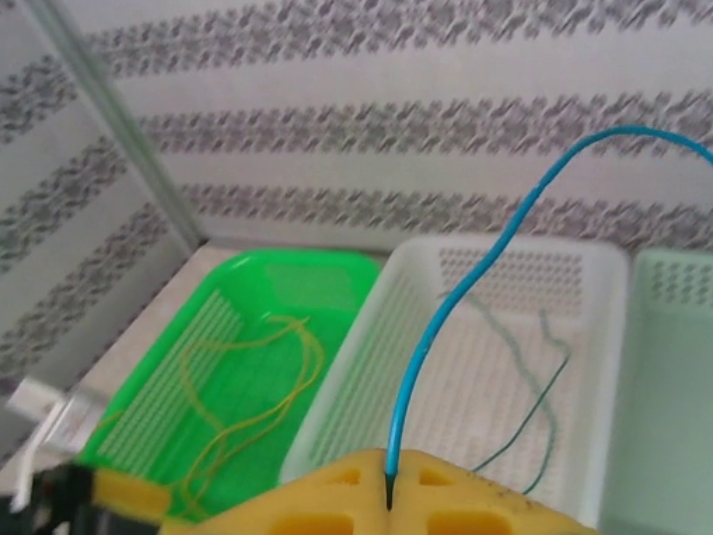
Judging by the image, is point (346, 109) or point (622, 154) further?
point (346, 109)

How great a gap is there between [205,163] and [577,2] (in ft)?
2.03

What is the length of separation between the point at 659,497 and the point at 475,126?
42.2 cm

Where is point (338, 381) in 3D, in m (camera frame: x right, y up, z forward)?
(-0.018, -0.114, 0.552)

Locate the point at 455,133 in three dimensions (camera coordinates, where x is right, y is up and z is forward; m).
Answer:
(0.119, 0.159, 0.650)

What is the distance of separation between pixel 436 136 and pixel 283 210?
0.33m

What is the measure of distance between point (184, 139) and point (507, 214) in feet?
1.72

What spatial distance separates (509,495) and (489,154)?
0.61 m

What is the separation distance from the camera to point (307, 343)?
2.414ft

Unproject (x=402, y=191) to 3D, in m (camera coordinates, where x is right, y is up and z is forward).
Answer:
(0.064, 0.104, 0.752)

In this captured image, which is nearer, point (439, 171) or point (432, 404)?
point (432, 404)

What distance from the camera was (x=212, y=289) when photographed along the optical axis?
29.70 inches

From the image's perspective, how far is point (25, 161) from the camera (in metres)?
0.81

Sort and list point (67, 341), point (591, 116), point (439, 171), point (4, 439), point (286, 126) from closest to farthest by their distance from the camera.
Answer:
point (591, 116) → point (439, 171) → point (286, 126) → point (4, 439) → point (67, 341)

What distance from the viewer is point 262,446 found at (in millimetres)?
643

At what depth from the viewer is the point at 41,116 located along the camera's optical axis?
0.82 meters

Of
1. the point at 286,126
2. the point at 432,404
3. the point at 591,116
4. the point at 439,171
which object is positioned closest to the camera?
the point at 591,116

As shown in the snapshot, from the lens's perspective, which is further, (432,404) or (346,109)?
(346,109)

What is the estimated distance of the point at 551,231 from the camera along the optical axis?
0.68m

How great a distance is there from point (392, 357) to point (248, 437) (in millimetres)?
199

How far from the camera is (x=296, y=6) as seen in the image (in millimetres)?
630

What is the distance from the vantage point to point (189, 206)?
1021mm

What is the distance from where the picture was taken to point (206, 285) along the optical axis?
75.1 centimetres
